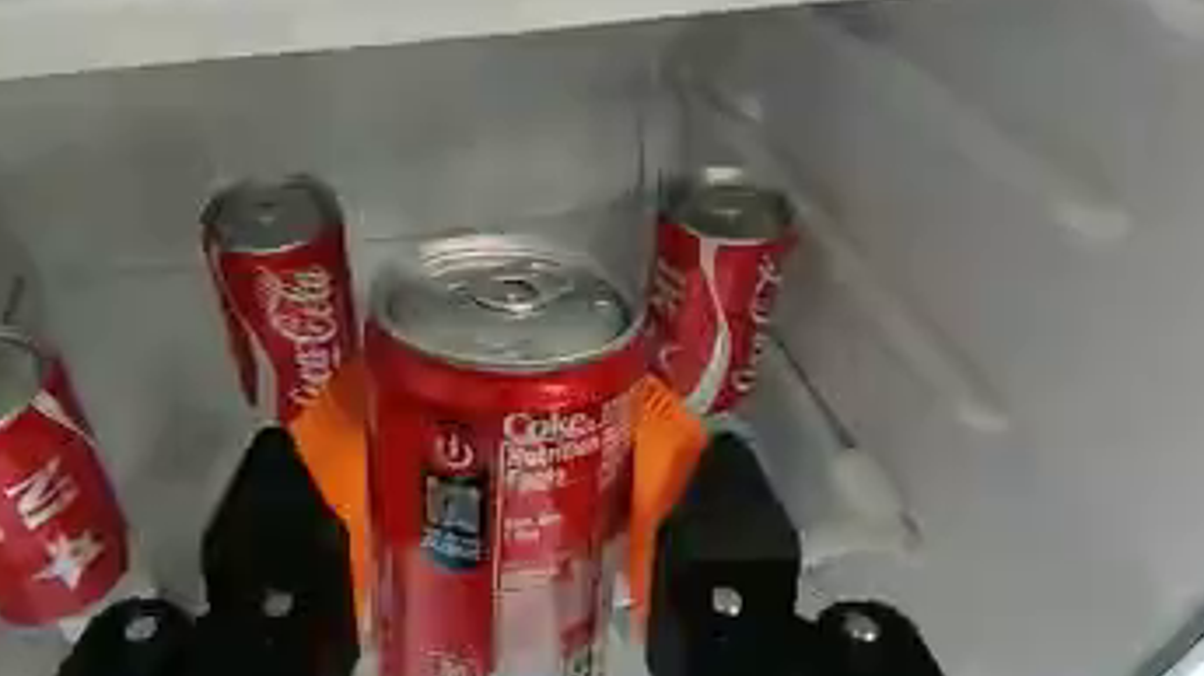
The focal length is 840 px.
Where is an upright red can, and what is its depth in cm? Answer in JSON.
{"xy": [509, 558], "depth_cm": 15.9}
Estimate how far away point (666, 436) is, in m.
0.17
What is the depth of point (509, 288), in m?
0.17
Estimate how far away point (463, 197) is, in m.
0.52
